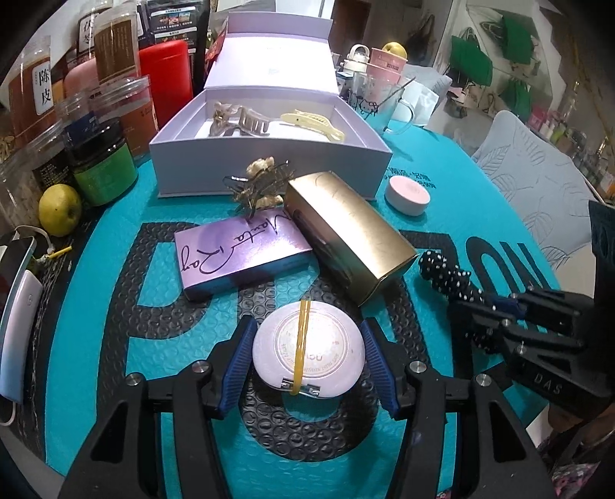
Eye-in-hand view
Operator: Given pixel (313, 445) and pixel (314, 123), return the one farther from the camera.
Robot: pixel (314, 123)
Operator: Check: pixel (442, 410) nearer than 4 in to camera? Yes or no?
Robot: yes
Operator: camera to pixel (241, 286) distance pls
Robot: 6 in
Operator: Length of the straight line joining pixel (146, 107) and pixel (200, 133)?
Robot: 4 in
